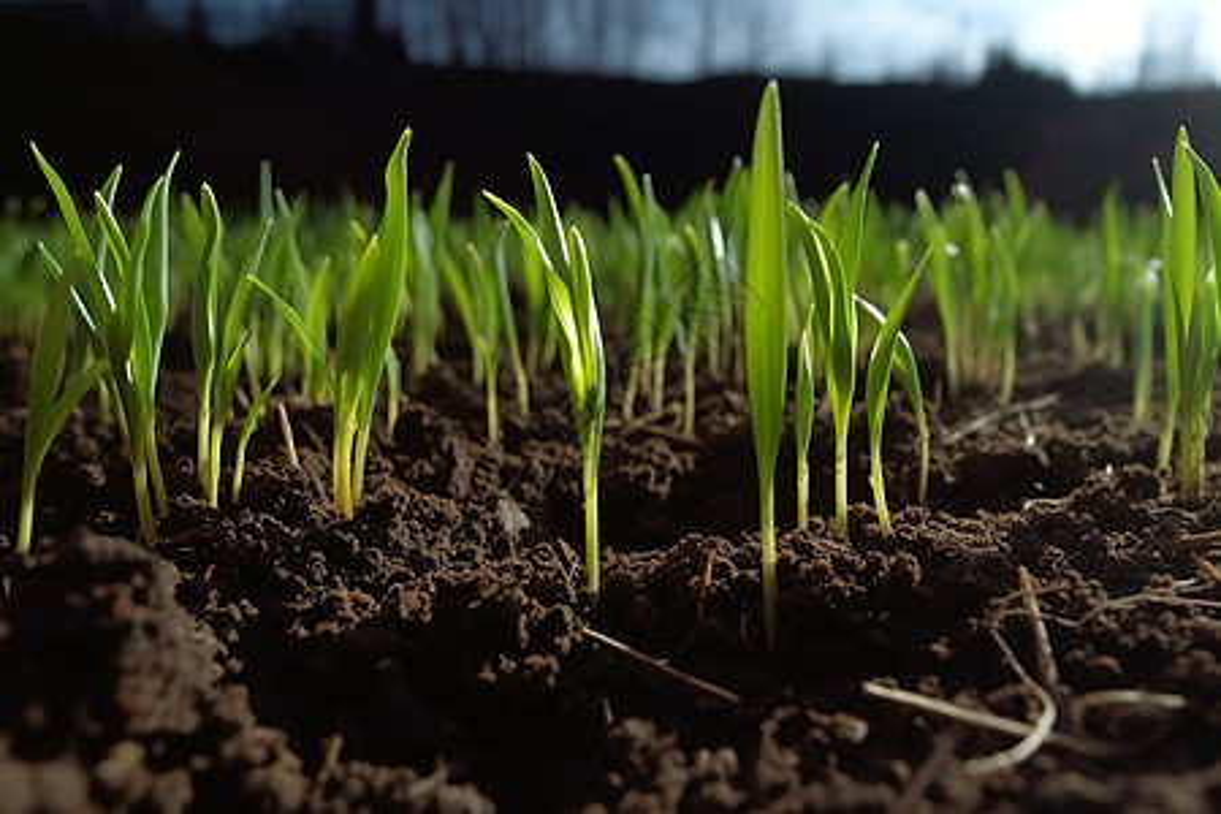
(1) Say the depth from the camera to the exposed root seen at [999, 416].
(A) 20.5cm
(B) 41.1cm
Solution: (B) 41.1cm
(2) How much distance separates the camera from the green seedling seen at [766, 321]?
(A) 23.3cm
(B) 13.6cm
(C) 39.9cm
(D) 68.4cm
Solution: (A) 23.3cm
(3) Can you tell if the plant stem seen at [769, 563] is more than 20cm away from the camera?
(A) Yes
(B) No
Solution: (A) Yes
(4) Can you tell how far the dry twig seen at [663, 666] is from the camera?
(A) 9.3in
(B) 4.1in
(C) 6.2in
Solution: (A) 9.3in
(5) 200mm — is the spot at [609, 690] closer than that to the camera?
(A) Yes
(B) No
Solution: (B) No
